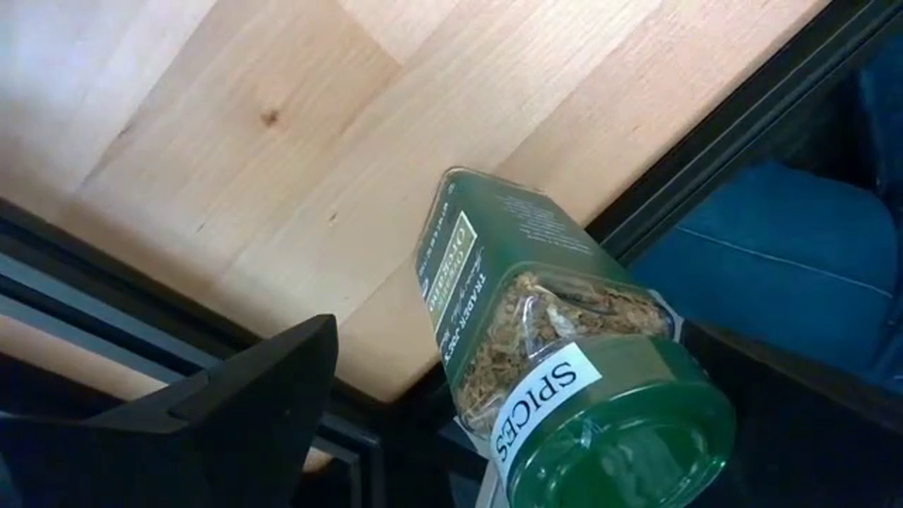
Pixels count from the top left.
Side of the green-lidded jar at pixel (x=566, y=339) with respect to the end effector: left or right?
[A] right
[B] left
[A] right
